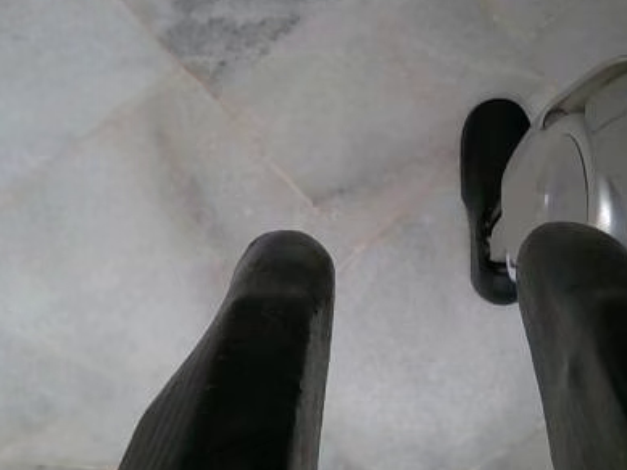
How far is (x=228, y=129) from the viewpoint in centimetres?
62.5

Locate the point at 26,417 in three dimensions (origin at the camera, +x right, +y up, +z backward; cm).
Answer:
(-28.5, -18.3, -68.8)

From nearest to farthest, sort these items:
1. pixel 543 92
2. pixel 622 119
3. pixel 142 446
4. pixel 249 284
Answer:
1. pixel 142 446
2. pixel 249 284
3. pixel 622 119
4. pixel 543 92

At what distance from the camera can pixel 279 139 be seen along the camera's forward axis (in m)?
0.619

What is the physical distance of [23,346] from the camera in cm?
68.1

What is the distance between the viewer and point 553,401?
0.262 ft

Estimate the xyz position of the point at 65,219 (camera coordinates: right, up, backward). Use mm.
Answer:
(-237, 15, -659)

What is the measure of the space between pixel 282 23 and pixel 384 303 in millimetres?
278

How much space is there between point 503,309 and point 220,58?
1.167 feet

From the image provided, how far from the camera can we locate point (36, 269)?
0.670 meters

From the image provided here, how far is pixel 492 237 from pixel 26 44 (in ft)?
1.531

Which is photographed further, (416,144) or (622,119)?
(416,144)

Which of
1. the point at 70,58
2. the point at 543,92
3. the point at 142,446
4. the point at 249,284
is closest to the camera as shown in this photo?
the point at 142,446

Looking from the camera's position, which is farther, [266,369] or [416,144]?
[416,144]

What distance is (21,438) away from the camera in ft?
2.269

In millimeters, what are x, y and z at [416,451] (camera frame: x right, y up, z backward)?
(102, -213, -639)

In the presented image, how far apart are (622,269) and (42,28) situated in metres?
0.658

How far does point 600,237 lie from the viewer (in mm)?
90

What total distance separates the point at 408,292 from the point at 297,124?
189 mm

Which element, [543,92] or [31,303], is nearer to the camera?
[543,92]

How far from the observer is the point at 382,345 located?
632mm

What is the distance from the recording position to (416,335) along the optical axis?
2.054 feet

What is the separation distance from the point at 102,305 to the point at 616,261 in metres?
0.634
